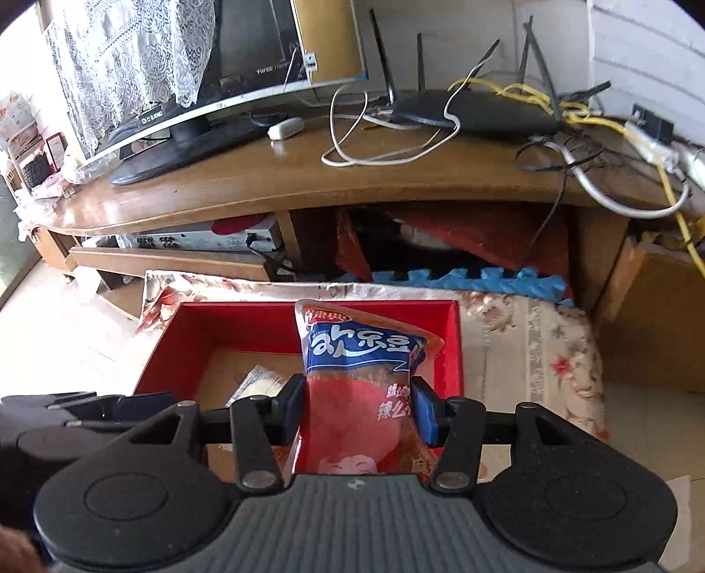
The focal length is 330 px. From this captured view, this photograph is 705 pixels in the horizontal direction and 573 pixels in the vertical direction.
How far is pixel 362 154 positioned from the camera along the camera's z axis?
35.8 cm

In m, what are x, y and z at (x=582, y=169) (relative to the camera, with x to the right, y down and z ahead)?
(0.226, -0.137, 0.249)

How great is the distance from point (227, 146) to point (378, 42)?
31.3 cm

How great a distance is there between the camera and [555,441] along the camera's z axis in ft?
0.227

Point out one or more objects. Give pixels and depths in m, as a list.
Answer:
- monitor (246, 55): 0.391 m
- black router (476, 110): 0.355 m

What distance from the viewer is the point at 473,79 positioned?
0.399 meters

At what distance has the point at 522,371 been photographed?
27.5 centimetres

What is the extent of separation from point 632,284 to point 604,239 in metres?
0.117

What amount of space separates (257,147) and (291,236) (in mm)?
196

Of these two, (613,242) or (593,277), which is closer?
(613,242)

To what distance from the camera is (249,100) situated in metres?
0.453

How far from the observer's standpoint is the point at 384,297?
1.142ft

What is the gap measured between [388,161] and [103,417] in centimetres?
34.0

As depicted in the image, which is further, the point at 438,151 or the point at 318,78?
the point at 318,78

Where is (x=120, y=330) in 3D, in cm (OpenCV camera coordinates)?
(-72.8, 7.4, 82.6)

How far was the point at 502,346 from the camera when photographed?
297mm

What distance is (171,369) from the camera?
295 mm

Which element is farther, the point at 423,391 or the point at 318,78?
the point at 318,78
